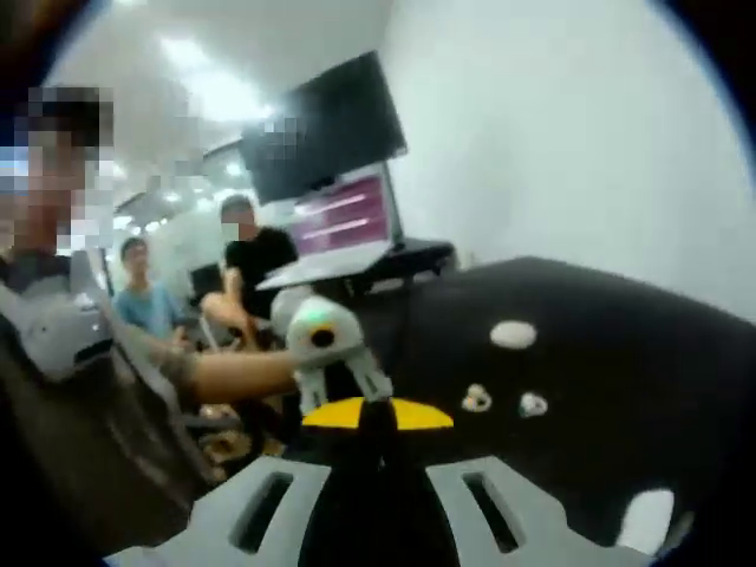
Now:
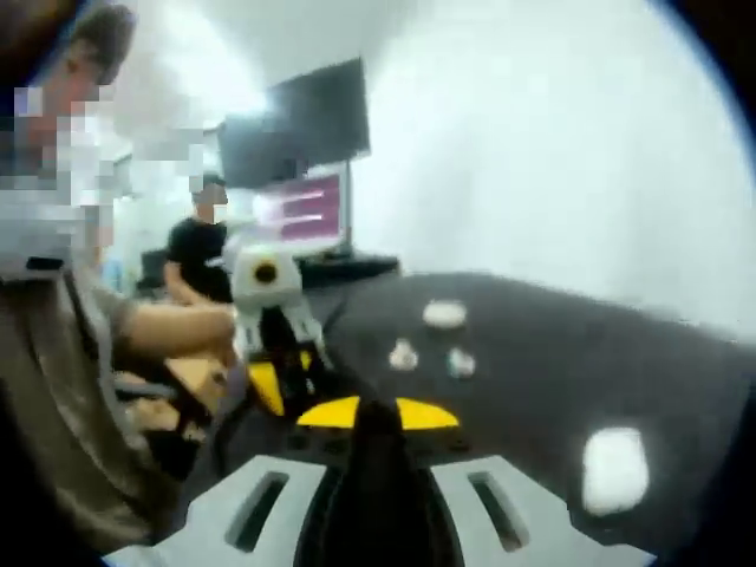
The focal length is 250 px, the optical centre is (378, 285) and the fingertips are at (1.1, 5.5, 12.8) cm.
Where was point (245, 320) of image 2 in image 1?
[308, 384]
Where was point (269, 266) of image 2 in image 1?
[326, 331]
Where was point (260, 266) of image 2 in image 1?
[316, 332]
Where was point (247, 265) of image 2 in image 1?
[302, 332]
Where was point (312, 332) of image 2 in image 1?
[380, 388]
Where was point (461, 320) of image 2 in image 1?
[531, 341]
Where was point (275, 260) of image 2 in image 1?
[332, 326]
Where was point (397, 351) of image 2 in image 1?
[470, 394]
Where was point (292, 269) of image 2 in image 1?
[350, 330]
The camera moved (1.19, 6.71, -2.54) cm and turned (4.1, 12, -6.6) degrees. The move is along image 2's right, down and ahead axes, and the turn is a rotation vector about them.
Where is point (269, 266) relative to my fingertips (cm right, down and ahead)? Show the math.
In image 1: (326, 331)
Lens distortion: small
Without the rotation = (326, 331) rotated by (-4.1, -12, 6.6) degrees = (260, 344)
Parallax in y = 344 - 266 = 78 px
Pixels from centre = 344 - 285 = 59 px
Depth = (focal length · move down - pixels from centre · move ahead) / parallax = (250 · 6.71 - 59 · (-2.54)) / 78 = (1677.5 - (-149.86)) / 78 = 1827.36 / 78 = 23.4 cm
Right of the camera ≈ -11.0 cm
Down from the camera ≈ -1.9 cm
Offset = (right, down, depth) - fingertips = (-11.0, -1.9, 23.4) - (1.1, 5.5, 12.8) = (-12.1, -7.4, 10.6) cm
Is that point where the fingertips would close? no
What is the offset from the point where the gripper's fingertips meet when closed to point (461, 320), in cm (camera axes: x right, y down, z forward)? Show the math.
In image 1: (531, 341)
Lens distortion: too large to triangulate
Depth by eye ≈ 33.4 cm
Right of the camera ≈ 11.6 cm
Down from the camera ≈ 5.0 cm
Offset = (right, down, depth) - fingertips = (11.6, 5.0, 33.4) - (1.1, 5.5, 12.8) = (10.5, -0.5, 20.6) cm
Is that point where the fingertips would close? no
